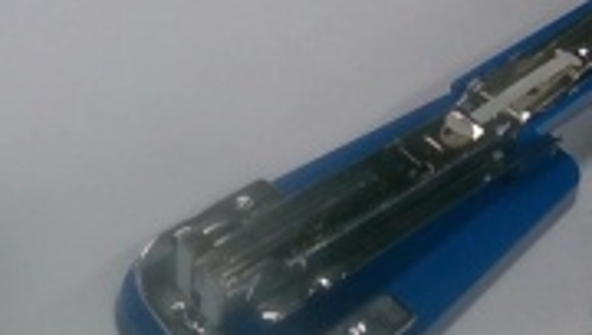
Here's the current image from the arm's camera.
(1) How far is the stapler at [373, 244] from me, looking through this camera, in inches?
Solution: 6.5
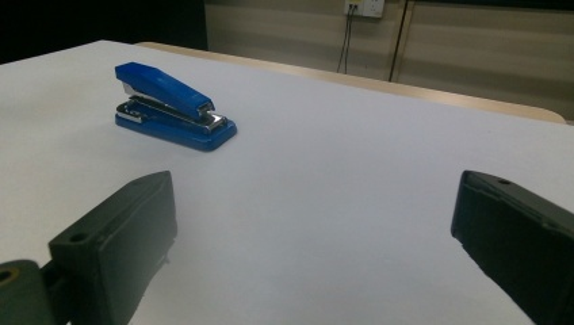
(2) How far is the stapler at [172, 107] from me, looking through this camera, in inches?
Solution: 11.2
